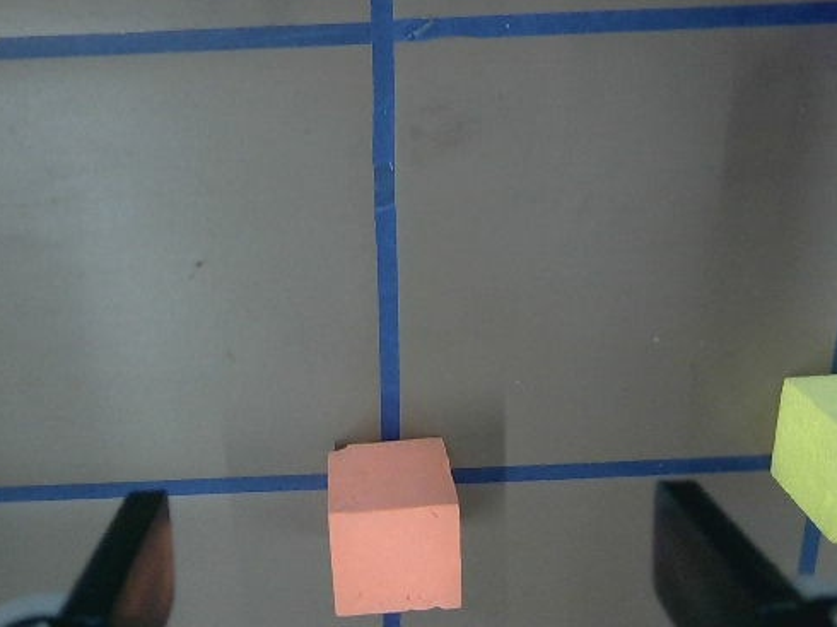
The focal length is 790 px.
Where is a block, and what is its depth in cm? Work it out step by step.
Position in the image: (397, 559)
Opposite edges: (331, 531), (458, 521)
Apparent size = √((458 - 331)² + (531 - 521)²) = 127 px
True size ≈ 6.0 cm
Depth = focal length × true size / apparent size = 790 × 6.0 / 127 = 37.3 cm
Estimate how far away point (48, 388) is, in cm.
41.4
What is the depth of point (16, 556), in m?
0.445
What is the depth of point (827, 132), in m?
0.380
